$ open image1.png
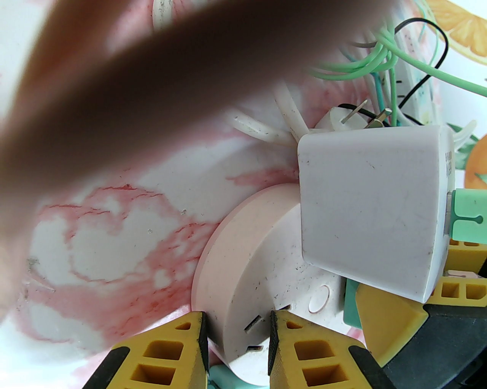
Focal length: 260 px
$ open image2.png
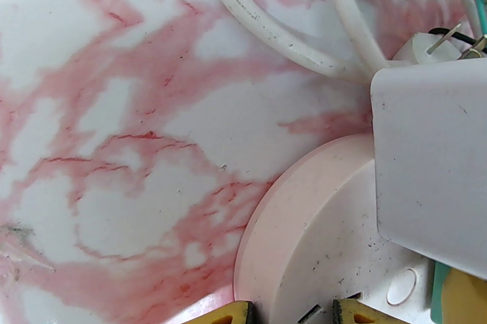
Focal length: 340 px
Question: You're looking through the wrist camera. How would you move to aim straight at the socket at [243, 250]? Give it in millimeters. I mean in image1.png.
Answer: right: 8, then up: 26

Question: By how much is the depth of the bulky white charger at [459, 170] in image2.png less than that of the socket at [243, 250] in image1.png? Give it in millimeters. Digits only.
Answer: 25

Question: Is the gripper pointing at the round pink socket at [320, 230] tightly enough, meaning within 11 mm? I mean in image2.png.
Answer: no

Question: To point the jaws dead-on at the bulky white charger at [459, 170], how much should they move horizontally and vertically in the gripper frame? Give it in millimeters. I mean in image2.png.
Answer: right: 39, then up: 50

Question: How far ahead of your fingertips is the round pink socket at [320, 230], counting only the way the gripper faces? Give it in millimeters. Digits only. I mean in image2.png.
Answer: 6

